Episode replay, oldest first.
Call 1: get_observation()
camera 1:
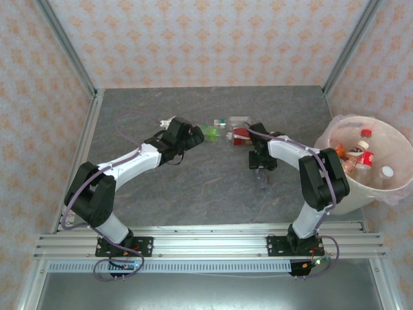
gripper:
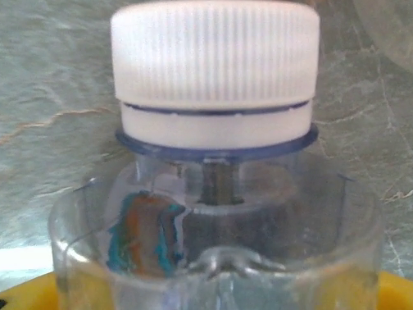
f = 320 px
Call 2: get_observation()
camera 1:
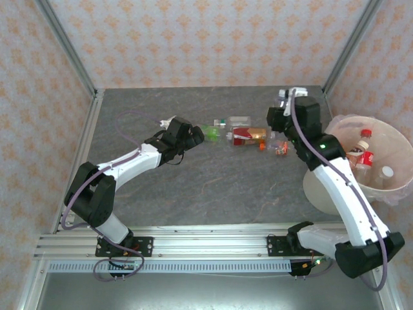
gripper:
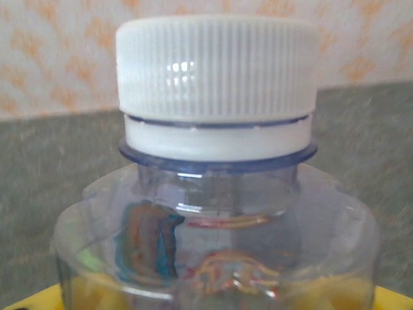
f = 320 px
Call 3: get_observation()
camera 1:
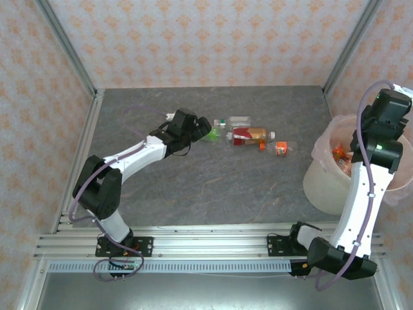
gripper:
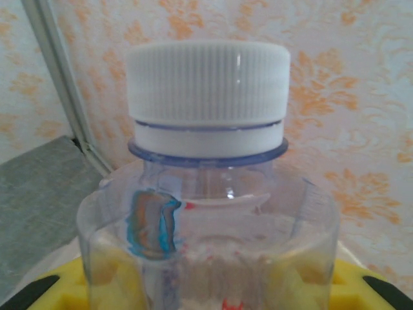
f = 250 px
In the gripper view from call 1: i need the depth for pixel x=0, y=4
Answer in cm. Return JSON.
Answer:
{"result_cm": 8}
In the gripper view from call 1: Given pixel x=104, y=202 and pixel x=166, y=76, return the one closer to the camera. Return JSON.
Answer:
{"result": "pixel x=166, y=76"}
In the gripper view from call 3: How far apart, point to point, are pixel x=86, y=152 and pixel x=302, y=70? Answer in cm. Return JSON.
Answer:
{"result_cm": 59}
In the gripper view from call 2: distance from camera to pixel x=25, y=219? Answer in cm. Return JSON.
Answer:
{"result_cm": 53}
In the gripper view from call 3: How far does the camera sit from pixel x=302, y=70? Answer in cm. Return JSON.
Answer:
{"result_cm": 18}
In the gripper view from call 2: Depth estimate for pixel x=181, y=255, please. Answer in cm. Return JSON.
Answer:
{"result_cm": 9}
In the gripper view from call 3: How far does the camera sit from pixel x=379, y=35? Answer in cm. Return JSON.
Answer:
{"result_cm": 14}
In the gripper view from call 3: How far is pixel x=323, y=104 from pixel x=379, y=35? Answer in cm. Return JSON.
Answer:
{"result_cm": 5}
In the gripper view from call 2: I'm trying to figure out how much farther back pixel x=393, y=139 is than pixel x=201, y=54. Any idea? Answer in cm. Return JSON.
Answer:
{"result_cm": 41}
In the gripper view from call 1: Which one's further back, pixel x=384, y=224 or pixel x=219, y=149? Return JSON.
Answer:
{"result": "pixel x=384, y=224"}
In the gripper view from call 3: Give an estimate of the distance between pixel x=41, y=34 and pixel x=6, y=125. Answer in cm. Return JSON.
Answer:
{"result_cm": 21}
